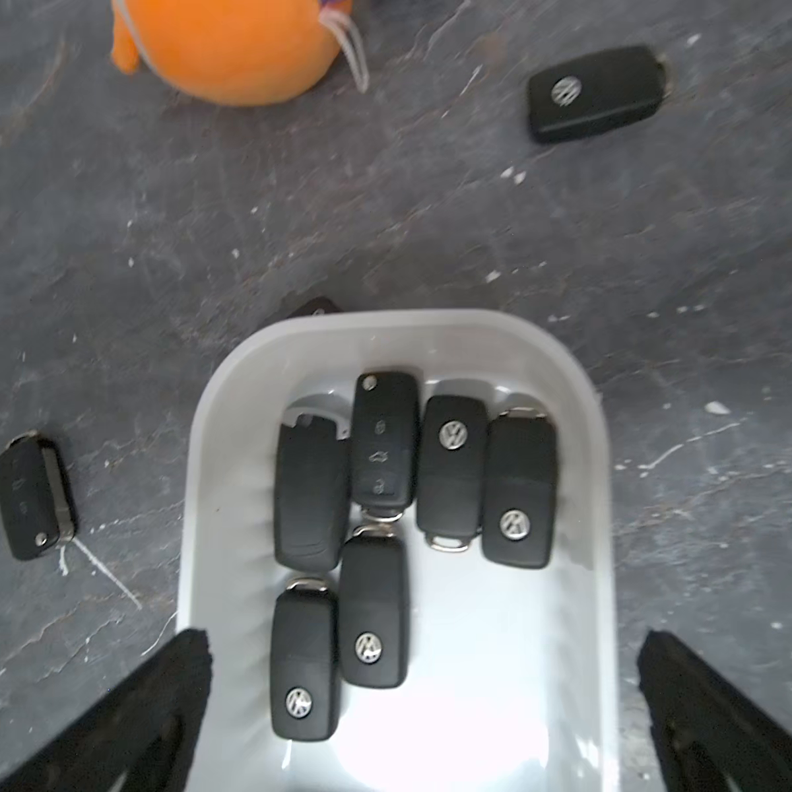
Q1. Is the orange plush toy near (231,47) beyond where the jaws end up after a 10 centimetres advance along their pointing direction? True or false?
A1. true

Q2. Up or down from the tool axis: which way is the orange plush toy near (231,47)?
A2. up

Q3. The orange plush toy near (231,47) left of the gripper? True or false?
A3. true

